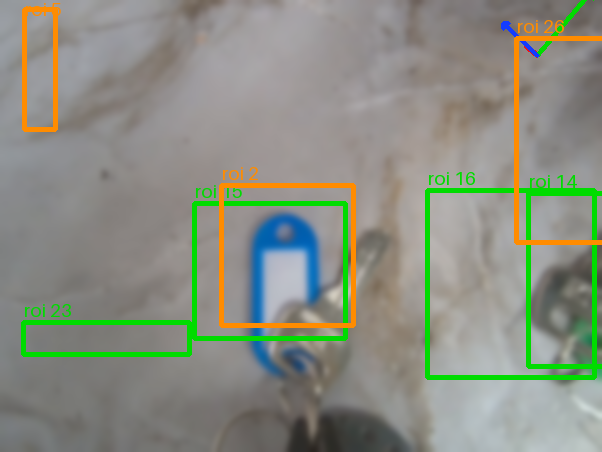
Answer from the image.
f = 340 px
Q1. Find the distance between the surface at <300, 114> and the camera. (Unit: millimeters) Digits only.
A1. 127

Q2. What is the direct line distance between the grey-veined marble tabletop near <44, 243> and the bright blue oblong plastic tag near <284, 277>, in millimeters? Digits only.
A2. 98

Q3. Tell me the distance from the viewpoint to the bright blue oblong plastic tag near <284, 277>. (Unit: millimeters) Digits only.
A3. 111

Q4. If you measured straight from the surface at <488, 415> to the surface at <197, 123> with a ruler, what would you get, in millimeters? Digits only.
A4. 136

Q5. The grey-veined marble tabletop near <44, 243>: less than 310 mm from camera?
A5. Yes

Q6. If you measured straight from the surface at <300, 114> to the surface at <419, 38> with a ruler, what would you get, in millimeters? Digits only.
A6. 50

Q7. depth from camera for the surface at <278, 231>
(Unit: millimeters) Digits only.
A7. 116

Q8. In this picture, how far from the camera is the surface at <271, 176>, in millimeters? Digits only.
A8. 123

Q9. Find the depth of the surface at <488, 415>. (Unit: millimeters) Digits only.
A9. 95

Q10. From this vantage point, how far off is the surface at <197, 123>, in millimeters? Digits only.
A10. 133

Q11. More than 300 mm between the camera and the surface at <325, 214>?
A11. No

